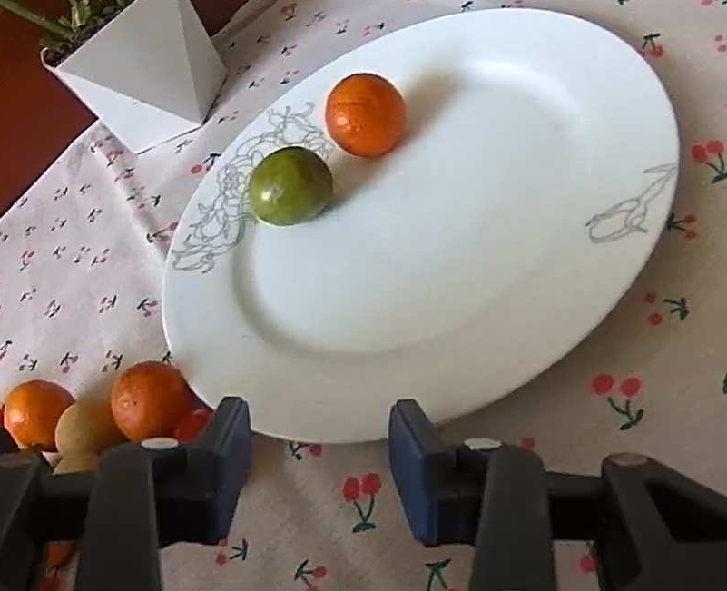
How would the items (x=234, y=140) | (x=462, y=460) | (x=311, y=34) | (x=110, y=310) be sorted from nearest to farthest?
1. (x=462, y=460)
2. (x=110, y=310)
3. (x=234, y=140)
4. (x=311, y=34)

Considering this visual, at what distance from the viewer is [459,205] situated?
9.15 inches

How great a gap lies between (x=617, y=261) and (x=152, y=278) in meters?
0.21

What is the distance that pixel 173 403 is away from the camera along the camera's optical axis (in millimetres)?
220

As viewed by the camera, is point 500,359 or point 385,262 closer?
point 500,359

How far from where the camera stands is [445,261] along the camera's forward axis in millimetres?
222

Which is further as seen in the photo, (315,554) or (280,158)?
(280,158)

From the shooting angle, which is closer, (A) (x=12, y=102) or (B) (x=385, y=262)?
(B) (x=385, y=262)

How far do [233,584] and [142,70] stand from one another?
0.892 ft

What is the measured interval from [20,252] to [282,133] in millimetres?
205

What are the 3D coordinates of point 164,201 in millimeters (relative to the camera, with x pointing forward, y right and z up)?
(330, -100, 47)

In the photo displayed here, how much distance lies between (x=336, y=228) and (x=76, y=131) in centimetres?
27.1

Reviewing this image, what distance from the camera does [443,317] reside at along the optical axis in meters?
0.21

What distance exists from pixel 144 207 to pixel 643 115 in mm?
243

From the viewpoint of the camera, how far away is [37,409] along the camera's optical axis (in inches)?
9.44

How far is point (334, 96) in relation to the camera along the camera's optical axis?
0.864ft

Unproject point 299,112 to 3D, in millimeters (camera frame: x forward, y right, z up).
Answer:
(302, -29, 84)

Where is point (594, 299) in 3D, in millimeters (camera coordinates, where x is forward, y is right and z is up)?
(175, 62, -1)

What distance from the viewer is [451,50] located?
27.9 centimetres

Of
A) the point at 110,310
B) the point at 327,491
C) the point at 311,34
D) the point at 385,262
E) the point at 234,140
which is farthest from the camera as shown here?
the point at 311,34

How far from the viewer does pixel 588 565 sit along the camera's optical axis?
14.2cm

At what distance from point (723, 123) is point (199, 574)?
0.23 meters

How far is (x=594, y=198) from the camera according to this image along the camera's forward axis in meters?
0.20
